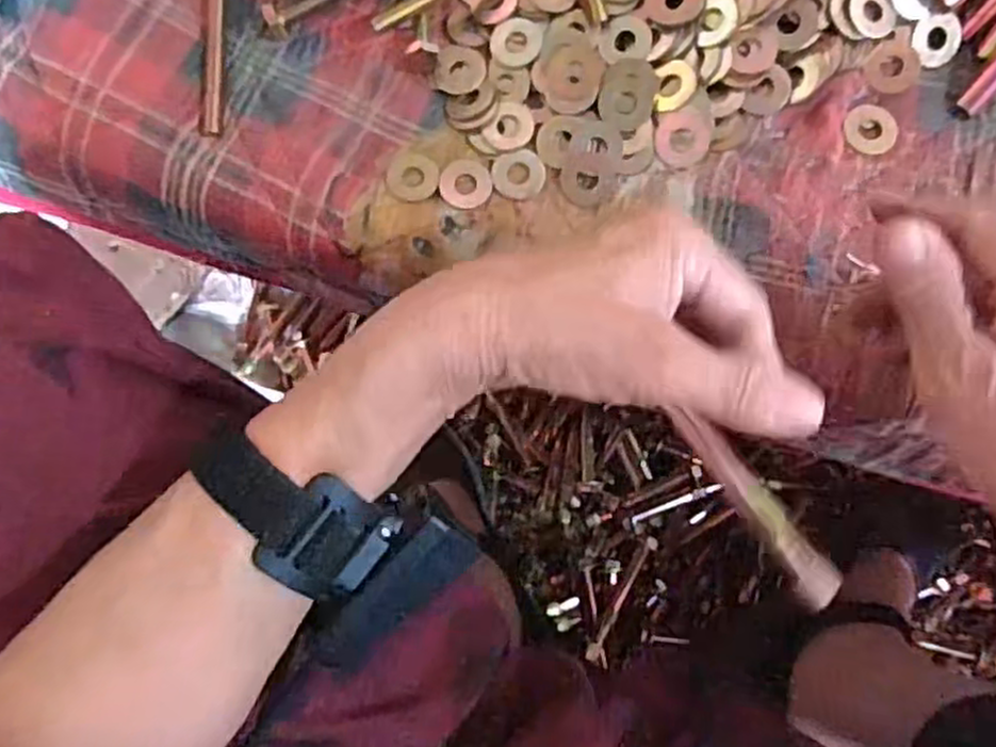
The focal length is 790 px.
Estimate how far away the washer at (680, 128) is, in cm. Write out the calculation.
Edges: (686, 102), (686, 171)
True size ≈ 3.1 cm
Apparent size = 171 - 102 = 69 px
Distance = focal length · true size / apparent size = 790 · 3.1 / 69 = 35.5 cm
